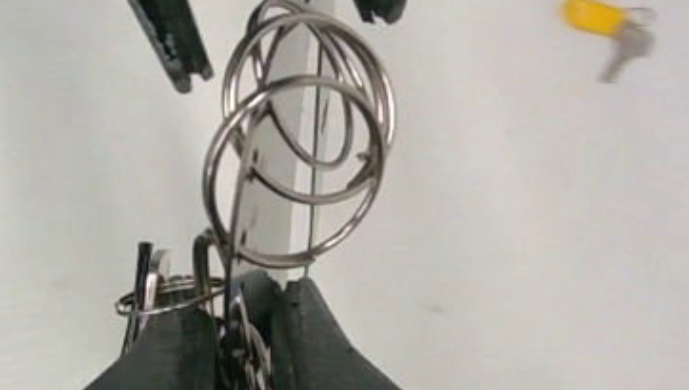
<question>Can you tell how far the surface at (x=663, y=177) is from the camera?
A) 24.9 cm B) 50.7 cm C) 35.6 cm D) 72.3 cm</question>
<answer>B) 50.7 cm</answer>
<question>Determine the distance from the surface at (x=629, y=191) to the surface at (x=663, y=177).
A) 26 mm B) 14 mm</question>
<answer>A) 26 mm</answer>
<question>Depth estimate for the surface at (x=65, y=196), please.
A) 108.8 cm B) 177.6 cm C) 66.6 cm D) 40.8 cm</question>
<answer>D) 40.8 cm</answer>
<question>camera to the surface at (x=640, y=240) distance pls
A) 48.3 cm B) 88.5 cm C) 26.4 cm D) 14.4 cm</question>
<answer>A) 48.3 cm</answer>
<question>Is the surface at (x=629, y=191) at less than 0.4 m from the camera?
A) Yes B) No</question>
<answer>B) No</answer>
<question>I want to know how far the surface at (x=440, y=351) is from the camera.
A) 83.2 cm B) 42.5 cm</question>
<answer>B) 42.5 cm</answer>
